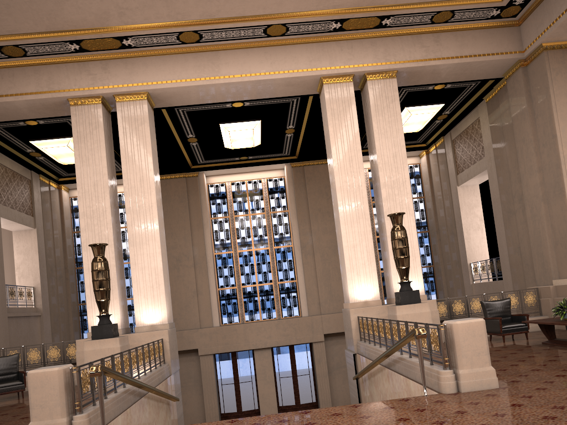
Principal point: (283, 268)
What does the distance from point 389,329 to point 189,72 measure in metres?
7.29

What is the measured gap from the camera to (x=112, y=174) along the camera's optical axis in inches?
444

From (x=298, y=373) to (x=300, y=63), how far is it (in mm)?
10630

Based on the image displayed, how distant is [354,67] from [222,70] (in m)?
3.03

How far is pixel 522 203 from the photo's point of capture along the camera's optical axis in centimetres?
1233

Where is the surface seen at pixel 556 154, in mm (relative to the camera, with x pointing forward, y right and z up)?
(10852, 6066, 2533)

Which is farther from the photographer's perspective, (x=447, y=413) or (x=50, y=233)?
(x=50, y=233)

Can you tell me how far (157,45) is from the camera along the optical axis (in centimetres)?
1080

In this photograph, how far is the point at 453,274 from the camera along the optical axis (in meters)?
17.2

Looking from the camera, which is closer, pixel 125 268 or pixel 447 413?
pixel 447 413

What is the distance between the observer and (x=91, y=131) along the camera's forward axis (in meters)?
11.0

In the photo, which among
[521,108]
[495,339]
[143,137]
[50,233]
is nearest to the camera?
[495,339]

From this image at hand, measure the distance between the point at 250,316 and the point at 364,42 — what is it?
10.3 meters

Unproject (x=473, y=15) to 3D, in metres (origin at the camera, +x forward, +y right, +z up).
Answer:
(11.02, 4.30, 5.72)

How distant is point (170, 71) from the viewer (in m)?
11.0

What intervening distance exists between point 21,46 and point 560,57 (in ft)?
38.4

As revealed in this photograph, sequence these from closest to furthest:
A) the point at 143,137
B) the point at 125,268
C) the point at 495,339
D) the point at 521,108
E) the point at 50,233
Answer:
the point at 495,339, the point at 143,137, the point at 521,108, the point at 50,233, the point at 125,268

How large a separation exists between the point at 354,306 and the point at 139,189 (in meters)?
5.49

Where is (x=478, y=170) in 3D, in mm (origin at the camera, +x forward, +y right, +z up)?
(14721, 5873, 2968)

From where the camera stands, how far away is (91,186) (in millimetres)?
10886

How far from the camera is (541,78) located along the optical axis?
11.1 m

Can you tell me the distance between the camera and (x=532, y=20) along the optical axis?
10983 mm

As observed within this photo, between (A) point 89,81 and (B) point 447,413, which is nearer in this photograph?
(B) point 447,413
